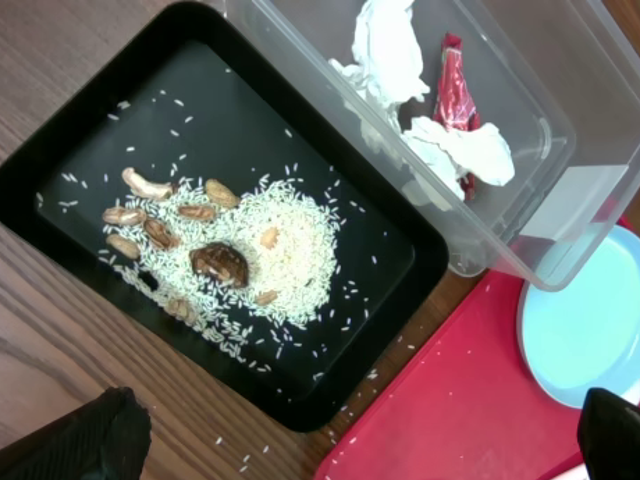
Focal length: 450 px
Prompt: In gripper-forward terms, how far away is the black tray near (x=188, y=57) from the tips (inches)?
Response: 10.9 in

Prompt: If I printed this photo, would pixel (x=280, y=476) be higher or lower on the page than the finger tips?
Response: lower

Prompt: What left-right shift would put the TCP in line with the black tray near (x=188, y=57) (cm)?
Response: 12.5 cm left

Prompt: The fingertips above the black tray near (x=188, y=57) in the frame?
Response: no

